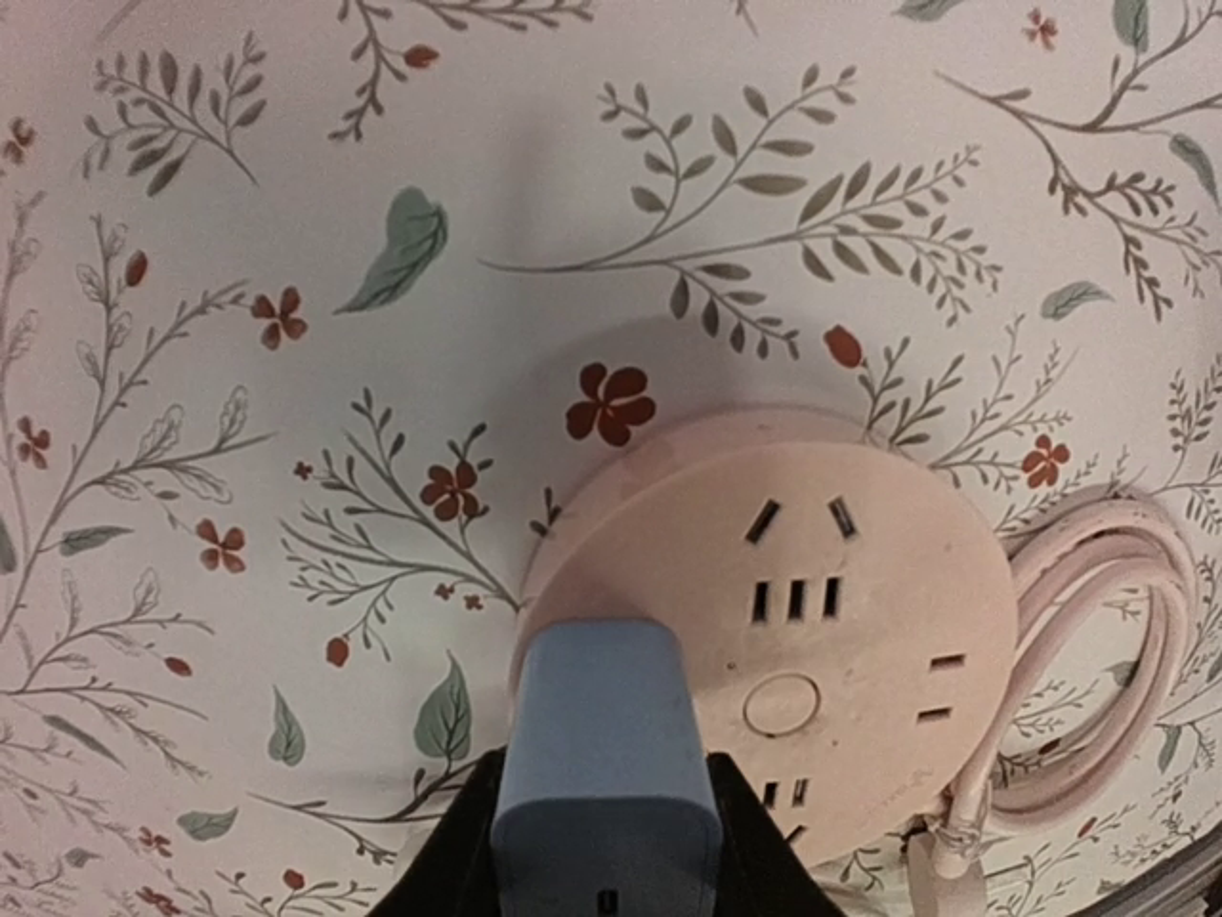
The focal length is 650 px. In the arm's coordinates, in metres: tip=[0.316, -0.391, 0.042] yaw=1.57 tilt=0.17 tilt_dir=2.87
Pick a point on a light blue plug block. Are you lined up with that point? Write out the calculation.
Light blue plug block: at (608, 826)
Where the gripper would land: (607, 785)
Offset right in the picture ≈ -0.001 m
Offset up in the picture ≈ 0.015 m (measured parallel to the ground, though from here the point appears below the landing spot)
Picture right, in the arm's axes = (cos(yaw), sin(yaw)) = (cos(1.57), sin(1.57)) = (0.001, 1.000)
Picture up, in the arm's axes = (-sin(yaw), cos(yaw)) = (-1.000, 0.001)
Move = offset right × picture right + offset up × picture up = -0.001 × (0.001, 1.000) + 0.015 × (-1.000, 0.001) = (-0.015, -0.001) m
Goal = tip + move = (0.316, -0.391) + (-0.015, -0.001) = (0.301, -0.392) m
Distance to move = √((-0.015)² + (-0.001)²) = 0.015 m
Lined up (within 0.02 m)? 0.015 < 0.02, so yes
